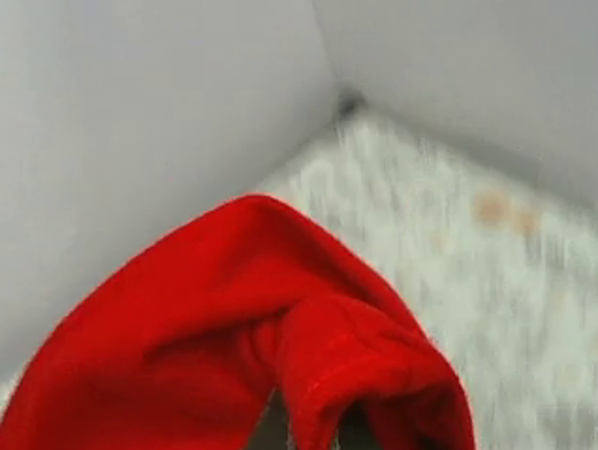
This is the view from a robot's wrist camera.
Prompt: Give me the depth of pixel (x=354, y=191). (in mm)
Response: Somewhere near 851 millimetres.

Prompt: For pixel (x=375, y=443) and pixel (x=59, y=200), which is farther from the camera?
Response: Pixel (x=59, y=200), by depth.

Prompt: Tell me the distance from the camera to pixel (x=83, y=272). (in mm)
Response: 814 millimetres, roughly.

Prompt: How far does the camera sit from pixel (x=559, y=221) (mm)?
Response: It's about 734 millimetres away.

Prompt: Is pixel (x=557, y=147) or pixel (x=431, y=183) the nearer one?
Response: Closer: pixel (x=557, y=147)

Prompt: Tell me how far it is between pixel (x=375, y=443) and pixel (x=354, y=191). (in mm)
Response: About 747 millimetres, straight-line.

Prompt: Work out how far pixel (x=431, y=183) is from pixel (x=59, y=200). (in mm)
Response: 395 millimetres

